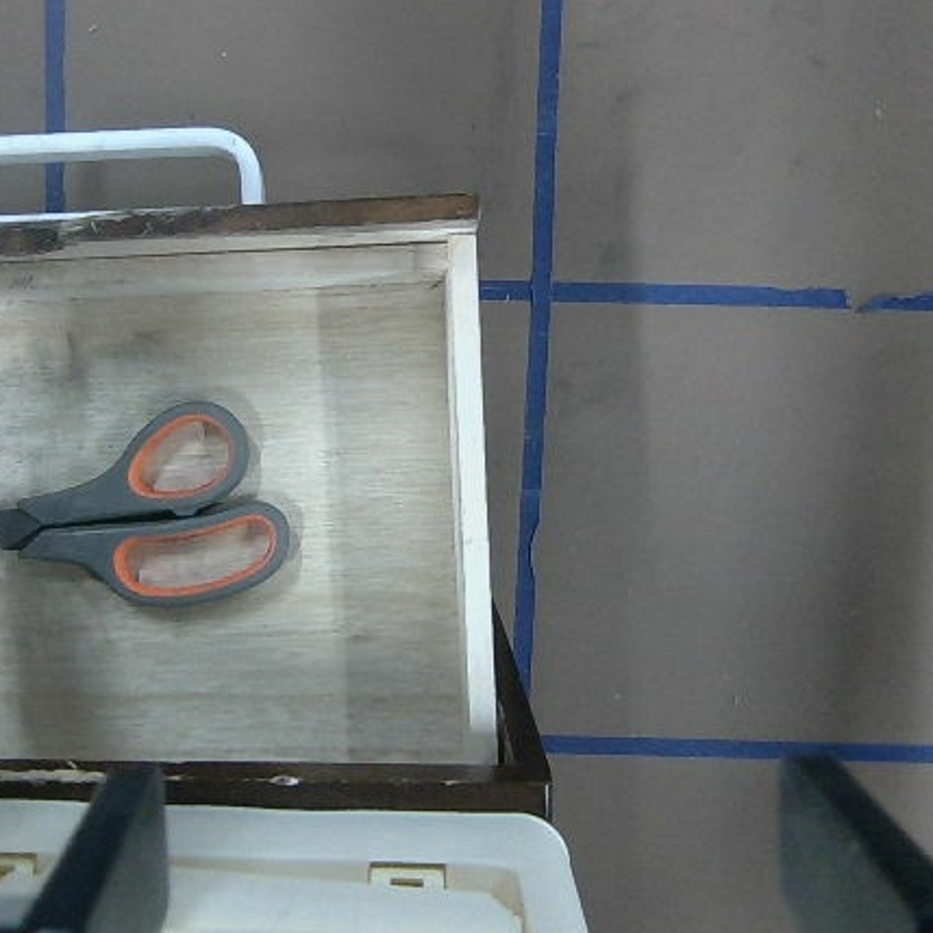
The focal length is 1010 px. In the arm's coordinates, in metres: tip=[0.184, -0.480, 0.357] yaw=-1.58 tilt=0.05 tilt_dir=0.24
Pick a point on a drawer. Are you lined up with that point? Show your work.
Drawer: at (462, 499)
Going straight down, the gripper lands at: (429, 518)
Gap right in the image ≈ 0.011 m
Gap up in the image ≈ 0.015 m
Image right, in the arm's axes = (cos(yaw), sin(yaw)) = (cos(-1.58), sin(-1.58)) = (-0.009, -1.000)
Image up, in the arm's axes = (-sin(yaw), cos(yaw)) = (1.000, -0.009)
Move = gap right × image right + gap up × image up = 0.011 × (-0.009, -1.000) + 0.015 × (1.000, -0.009) = (0.015, -0.011) m
Target = tip + move = (0.184, -0.480) + (0.015, -0.011) = (0.199, -0.491) m
Distance to move = √(0.015² + (-0.011)²) = 0.019 m
Lined up (within 0.02 m)? 0.019 < 0.02, so yes
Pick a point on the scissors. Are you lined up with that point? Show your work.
Scissors: at (105, 533)
Going straight down, the gripper lands at: (429, 518)
Gap right in the image ≈ -0.127 m
Gap up in the image ≈ -0.002 m
Image right, in the arm's axes = (cos(yaw), sin(yaw)) = (cos(-1.58), sin(-1.58)) = (-0.009, -1.000)
Image up, in the arm's axes = (-sin(yaw), cos(yaw)) = (1.000, -0.009)
Move = gap right × image right + gap up × image up = -0.127 × (-0.009, -1.000) + (-0.002) × (1.000, -0.009) = (-0.001, 0.127) m
Target = tip + move = (0.184, -0.480) + (-0.001, 0.127) = (0.183, -0.353) m
Distance to move = √((-0.001)² + 0.127²) = 0.127 m
Lined up (within 0.02 m)? 0.127 ≥ 0.02, so no
